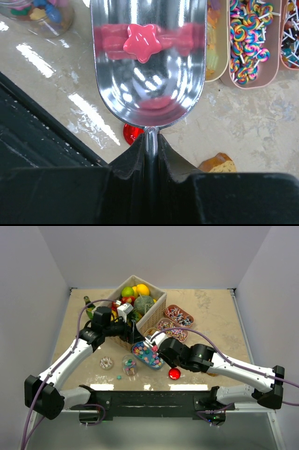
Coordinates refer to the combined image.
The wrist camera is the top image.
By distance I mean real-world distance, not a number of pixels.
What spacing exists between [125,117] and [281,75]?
15.65 inches

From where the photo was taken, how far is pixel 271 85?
15.02 inches

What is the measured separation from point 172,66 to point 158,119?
1.39 inches

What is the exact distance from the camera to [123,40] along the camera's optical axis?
114 mm

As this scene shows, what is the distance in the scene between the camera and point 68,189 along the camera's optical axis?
3.2cm

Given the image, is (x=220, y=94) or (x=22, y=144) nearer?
(x=22, y=144)

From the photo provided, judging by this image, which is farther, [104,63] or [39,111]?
[39,111]

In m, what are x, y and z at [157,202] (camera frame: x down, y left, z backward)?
(0.041, -0.002, -0.086)

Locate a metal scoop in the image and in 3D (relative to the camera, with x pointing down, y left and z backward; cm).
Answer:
(149, 89), at (-1.7, 0.2, -12.1)

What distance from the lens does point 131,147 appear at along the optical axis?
11.4 cm

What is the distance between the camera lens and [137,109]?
0.121 meters

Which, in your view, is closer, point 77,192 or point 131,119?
point 77,192

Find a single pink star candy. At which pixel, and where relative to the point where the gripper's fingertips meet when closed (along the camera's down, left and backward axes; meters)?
[142, 42], offset (-0.063, 0.005, 0.036)

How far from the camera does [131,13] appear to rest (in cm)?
11.2

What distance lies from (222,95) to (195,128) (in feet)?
0.275

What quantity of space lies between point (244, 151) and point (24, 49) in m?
0.451

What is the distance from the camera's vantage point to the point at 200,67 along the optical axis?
118 mm

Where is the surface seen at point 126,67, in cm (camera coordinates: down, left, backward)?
(-3.1, 1.7, -11.8)

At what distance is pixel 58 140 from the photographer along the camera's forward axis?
12.12 inches
